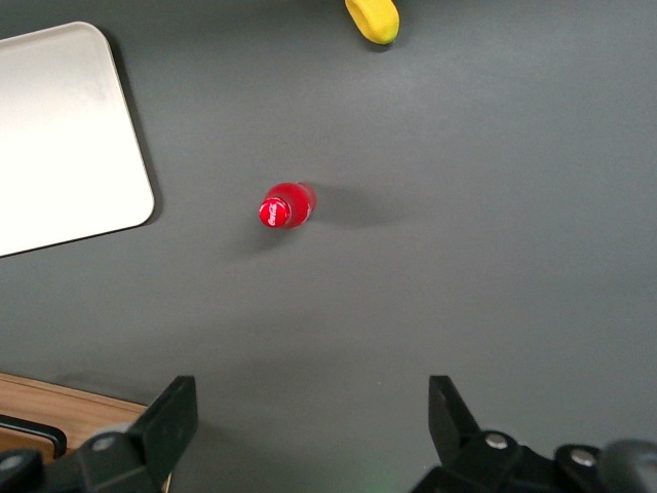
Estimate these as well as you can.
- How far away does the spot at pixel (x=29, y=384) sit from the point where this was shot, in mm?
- 601 mm
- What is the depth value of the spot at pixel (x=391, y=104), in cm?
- 53.7 cm
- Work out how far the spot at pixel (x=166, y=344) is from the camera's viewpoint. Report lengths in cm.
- 59.5 cm
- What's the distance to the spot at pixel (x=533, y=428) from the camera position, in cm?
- 61.1 cm
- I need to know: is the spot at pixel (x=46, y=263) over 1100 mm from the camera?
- No
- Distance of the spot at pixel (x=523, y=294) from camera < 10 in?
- No
